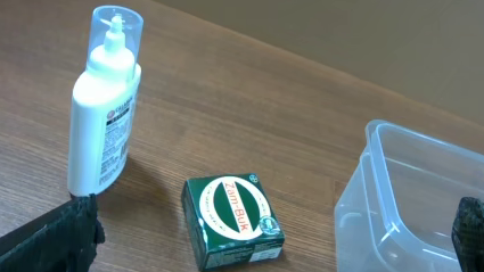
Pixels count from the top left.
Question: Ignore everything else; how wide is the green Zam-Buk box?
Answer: 6.3 cm

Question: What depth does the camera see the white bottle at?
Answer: 23.0 cm

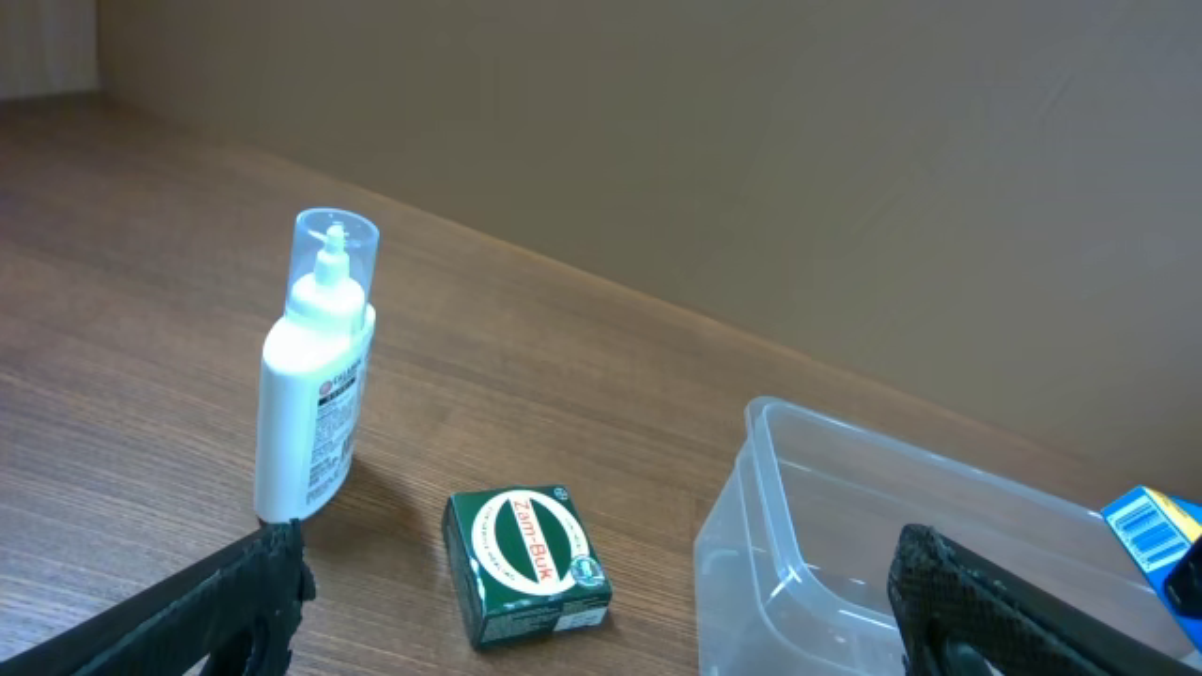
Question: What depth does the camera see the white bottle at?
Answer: 23.0 cm

